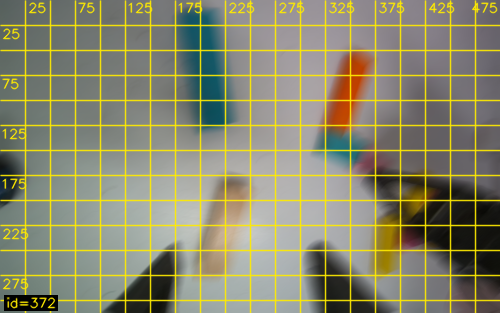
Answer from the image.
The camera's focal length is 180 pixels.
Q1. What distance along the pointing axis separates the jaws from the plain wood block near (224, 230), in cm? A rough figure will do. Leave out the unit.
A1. 6

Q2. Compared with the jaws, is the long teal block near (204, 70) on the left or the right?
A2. left

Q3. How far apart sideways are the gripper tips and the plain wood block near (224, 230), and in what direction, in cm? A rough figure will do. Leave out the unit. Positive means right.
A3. -2

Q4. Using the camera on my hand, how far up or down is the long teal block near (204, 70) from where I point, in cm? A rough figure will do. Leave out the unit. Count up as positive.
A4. 8

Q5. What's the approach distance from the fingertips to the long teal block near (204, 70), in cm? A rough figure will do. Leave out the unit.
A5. 10

